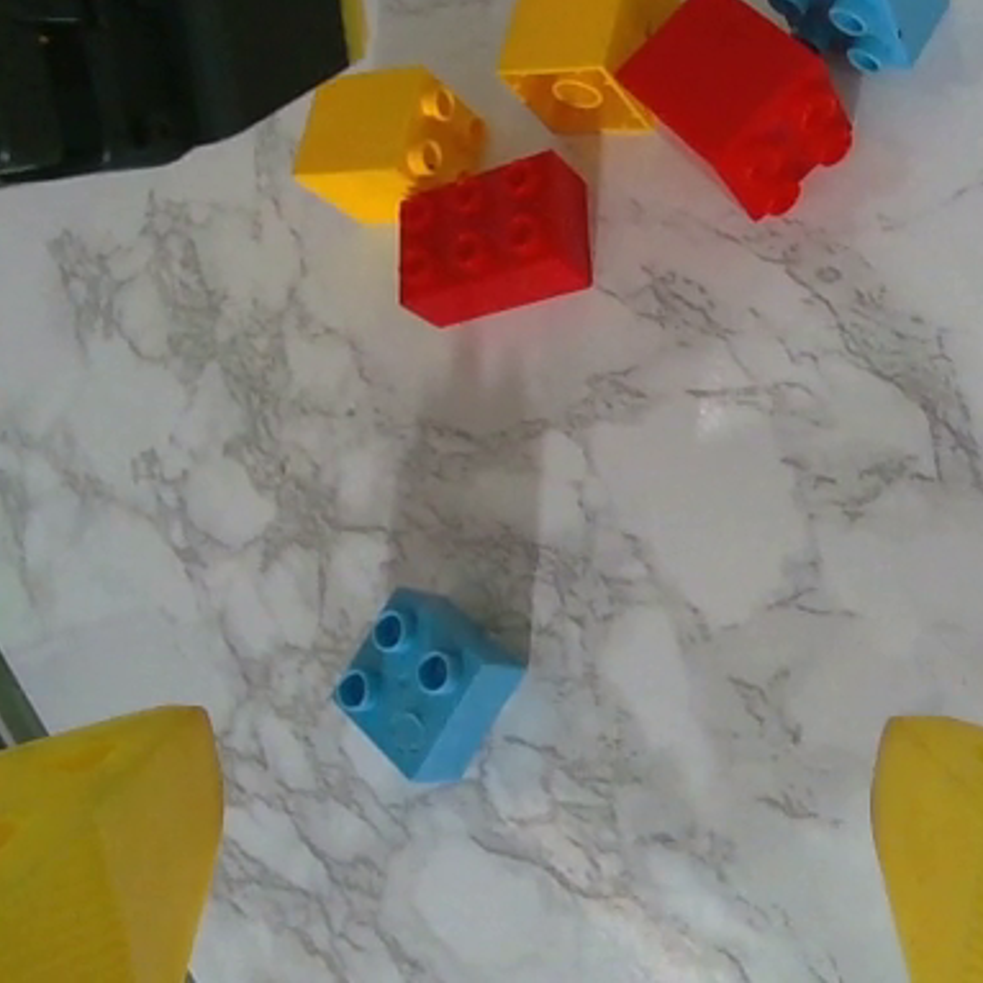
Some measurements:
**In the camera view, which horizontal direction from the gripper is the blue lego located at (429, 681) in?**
left

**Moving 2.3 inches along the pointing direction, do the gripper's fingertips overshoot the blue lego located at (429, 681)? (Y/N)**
N

